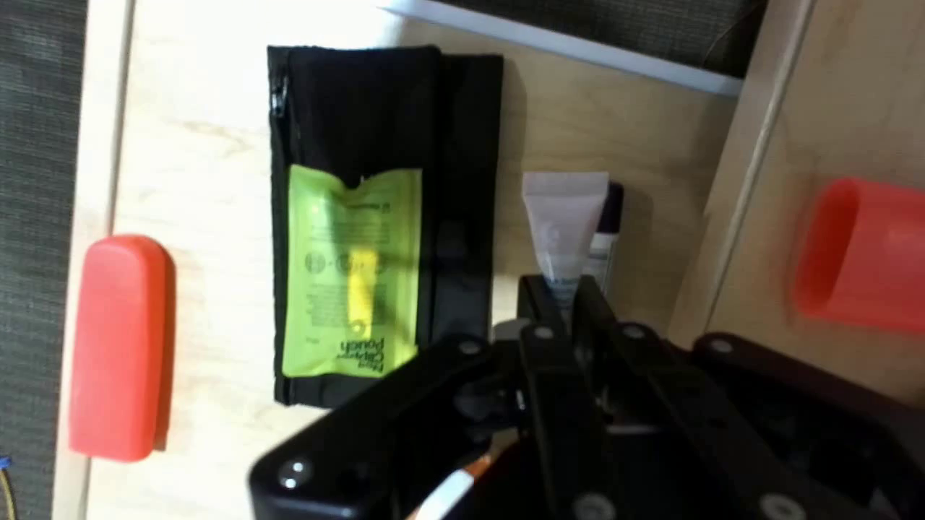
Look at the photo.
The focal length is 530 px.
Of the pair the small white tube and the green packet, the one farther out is the green packet.
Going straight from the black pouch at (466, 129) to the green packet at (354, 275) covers 82 millimeters.
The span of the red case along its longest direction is 116 millimeters.
